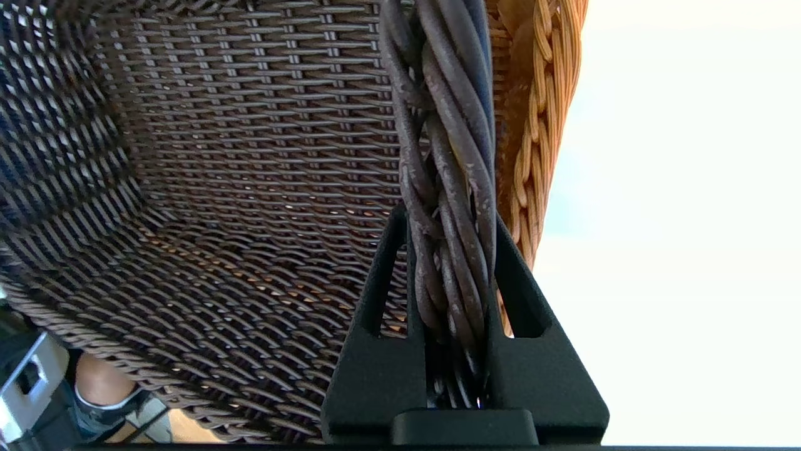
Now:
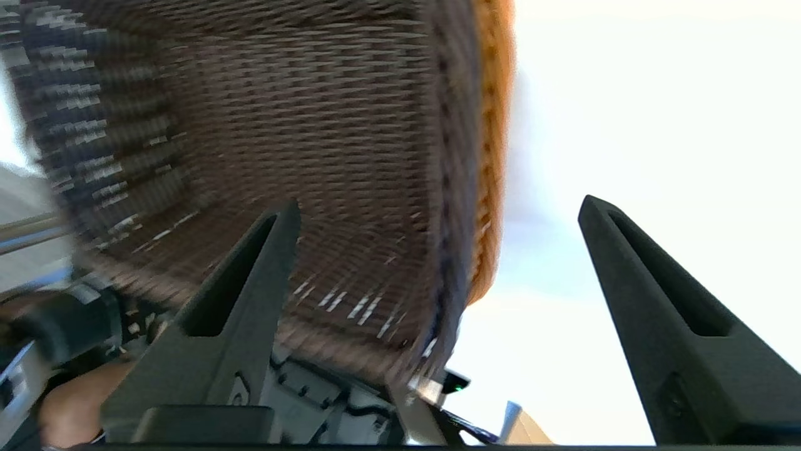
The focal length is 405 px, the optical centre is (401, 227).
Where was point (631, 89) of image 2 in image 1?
[723, 70]
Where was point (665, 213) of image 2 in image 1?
[749, 222]
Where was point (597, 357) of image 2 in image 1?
[647, 374]
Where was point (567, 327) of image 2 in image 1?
[614, 339]
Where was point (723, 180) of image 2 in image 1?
out of view
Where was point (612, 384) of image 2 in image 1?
[662, 402]
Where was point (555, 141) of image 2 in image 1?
[616, 131]
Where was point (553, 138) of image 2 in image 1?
[614, 128]
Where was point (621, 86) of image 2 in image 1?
[709, 65]
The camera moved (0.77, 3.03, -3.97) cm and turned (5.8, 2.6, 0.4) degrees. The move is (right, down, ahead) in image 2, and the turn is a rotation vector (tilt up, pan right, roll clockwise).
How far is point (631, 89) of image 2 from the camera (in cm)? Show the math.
Match in image 1: (723, 70)
Lens distortion: small
Corrected for the turn = (723, 70) rotated by (-5.8, -2.6, -0.4) degrees = (683, 118)
Parallax in x = 683 − 631 = 52 px
Pixels from centre = 683 − 401 = 282 px
Depth = (focal length × move right − pixels from centre × move ahead) ÷ parallax = (405 × 0.77 − 282 × (-3.97)) ÷ 52 = (311.85 − (-1119.54)) ÷ 52 = 1431.39 ÷ 52 = 27.5 cm
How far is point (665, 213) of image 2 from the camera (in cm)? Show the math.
Match in image 1: (749, 222)
Lens distortion: small
Corrected for the turn = (749, 222) rotated by (-5.8, -2.6, -0.4) degrees = (719, 260)
Parallax in x = 719 − 665 = 54 px
Pixels from centre = 719 − 401 = 318 px
Depth = (focal length × move right − pixels from centre × move ahead) ÷ parallax = (405 × 0.77 − 318 × (-3.97)) ÷ 54 = (311.85 − (-1262.46)) ÷ 54 = 1574.31 ÷ 54 = 29.2 cm
